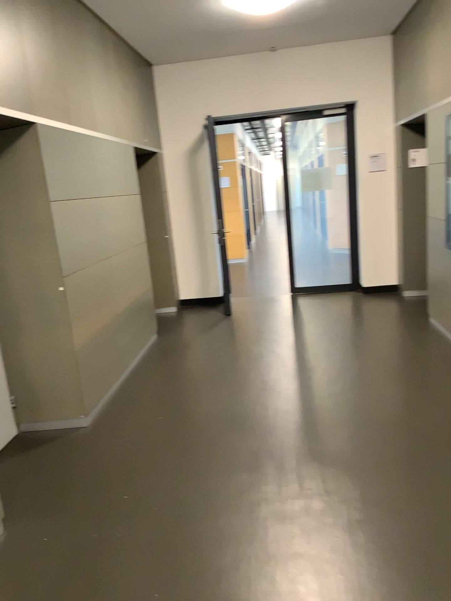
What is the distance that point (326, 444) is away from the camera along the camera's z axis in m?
3.01

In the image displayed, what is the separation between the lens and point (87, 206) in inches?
156

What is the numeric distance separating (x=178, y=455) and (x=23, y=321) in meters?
1.41

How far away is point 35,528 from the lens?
2492mm

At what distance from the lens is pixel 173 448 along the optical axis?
10.3 feet

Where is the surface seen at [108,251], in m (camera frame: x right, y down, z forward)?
(-1.02, -0.37, 4.38)

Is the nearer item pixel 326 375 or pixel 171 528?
pixel 171 528

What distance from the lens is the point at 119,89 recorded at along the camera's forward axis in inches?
196

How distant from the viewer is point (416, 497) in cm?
244

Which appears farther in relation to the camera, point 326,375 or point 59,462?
point 326,375

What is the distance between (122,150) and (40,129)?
5.63 feet

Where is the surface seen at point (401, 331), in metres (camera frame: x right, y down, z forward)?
(1.77, 0.37, 4.99)

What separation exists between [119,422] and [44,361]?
2.23 feet

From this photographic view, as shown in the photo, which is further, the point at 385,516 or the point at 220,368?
the point at 220,368

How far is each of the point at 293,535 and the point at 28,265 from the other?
91.9 inches

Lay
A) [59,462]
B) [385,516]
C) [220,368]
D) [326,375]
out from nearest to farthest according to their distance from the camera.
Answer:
[385,516], [59,462], [326,375], [220,368]

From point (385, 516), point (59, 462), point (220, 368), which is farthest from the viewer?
point (220, 368)

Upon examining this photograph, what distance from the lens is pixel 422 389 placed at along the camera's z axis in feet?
11.9

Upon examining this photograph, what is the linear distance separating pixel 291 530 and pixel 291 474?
452 millimetres

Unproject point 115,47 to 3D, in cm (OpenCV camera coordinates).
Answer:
(-109, -246, 499)

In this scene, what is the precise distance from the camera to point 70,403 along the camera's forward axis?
11.7 ft

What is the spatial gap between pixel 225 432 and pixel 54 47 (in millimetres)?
2905

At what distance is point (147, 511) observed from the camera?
2.53m
